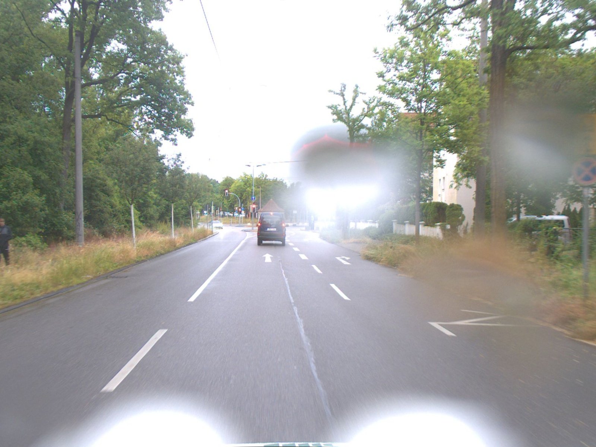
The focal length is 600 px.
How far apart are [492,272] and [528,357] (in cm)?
789

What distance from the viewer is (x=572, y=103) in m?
21.3

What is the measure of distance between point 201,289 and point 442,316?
563 cm

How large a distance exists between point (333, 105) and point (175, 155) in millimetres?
14301

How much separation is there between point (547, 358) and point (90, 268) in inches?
526

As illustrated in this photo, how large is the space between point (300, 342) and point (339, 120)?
119 feet

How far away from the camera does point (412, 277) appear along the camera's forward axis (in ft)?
58.4

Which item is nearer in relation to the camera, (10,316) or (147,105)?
(10,316)

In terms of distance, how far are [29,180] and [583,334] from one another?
24.4 metres

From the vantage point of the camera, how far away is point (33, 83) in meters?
44.4

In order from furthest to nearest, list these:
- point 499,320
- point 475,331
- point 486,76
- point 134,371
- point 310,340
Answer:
1. point 486,76
2. point 499,320
3. point 475,331
4. point 310,340
5. point 134,371

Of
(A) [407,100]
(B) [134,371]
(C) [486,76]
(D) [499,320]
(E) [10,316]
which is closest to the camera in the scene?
(B) [134,371]

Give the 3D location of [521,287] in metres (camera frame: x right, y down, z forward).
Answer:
(4.34, 1.19, 11.84)

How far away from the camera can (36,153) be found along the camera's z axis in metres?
31.3

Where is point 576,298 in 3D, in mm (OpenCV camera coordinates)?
(4459, 1141, 9788)

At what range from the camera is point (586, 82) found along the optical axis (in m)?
21.9

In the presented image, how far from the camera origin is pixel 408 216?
42338 mm

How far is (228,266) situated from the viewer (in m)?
20.4

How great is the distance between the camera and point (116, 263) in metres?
19.8

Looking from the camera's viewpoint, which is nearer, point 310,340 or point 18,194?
point 310,340

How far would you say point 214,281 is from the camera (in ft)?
51.6

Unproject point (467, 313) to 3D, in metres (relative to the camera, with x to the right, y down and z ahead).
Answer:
(3.05, 1.53, 10.93)

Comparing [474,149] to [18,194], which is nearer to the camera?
[474,149]
